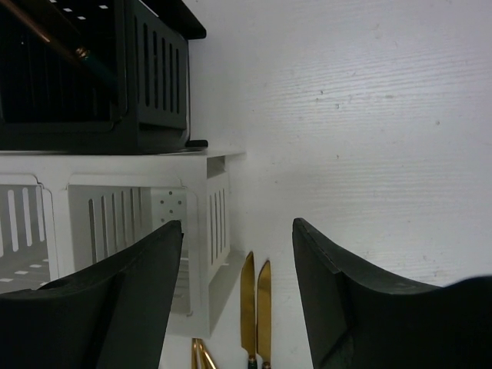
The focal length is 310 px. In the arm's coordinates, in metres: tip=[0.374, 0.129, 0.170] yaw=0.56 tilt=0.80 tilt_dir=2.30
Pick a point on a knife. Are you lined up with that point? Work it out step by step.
Knife: pixel (248, 319)
Where the gripper would land if it went straight down: (268, 193)
Gap right in the picture ~ -0.022 m
Gap up in the picture ~ -0.130 m
Picture right, in the arm's axes = (cos(yaw), sin(yaw)) = (cos(0.56), sin(0.56)) = (0.847, 0.531)
Picture up, in the arm's axes = (-sin(yaw), cos(yaw)) = (-0.531, 0.847)
Move = gap right * picture right + gap up * picture up = -0.022 * (0.847, 0.531) + (-0.130) * (-0.531, 0.847) = (0.050, -0.122) m
Target = tip + move = (0.374, 0.129) + (0.050, -0.122) = (0.424, 0.007) m
Length of the move = sqrt(0.050**2 + (-0.122)**2) = 0.132 m
Lined up (within 0.02 m)? 0.132 >= 0.02, so no
